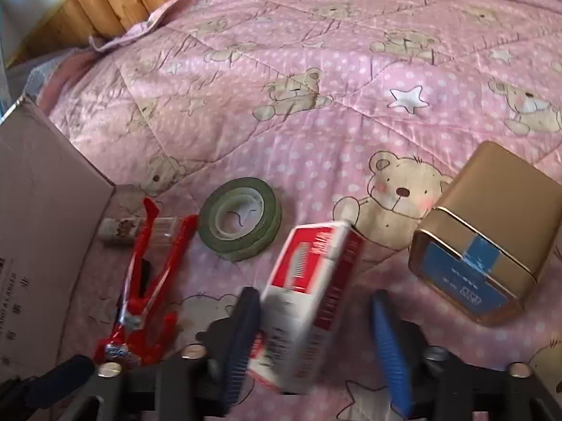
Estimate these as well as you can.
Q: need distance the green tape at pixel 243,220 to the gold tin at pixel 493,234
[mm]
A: 125
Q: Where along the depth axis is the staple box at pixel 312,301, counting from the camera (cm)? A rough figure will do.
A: 10
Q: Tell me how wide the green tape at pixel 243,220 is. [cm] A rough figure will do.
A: 5
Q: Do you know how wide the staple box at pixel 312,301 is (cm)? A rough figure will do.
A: 3
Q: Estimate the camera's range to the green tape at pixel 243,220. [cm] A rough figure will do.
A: 16
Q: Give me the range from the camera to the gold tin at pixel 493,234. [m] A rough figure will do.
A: 0.08
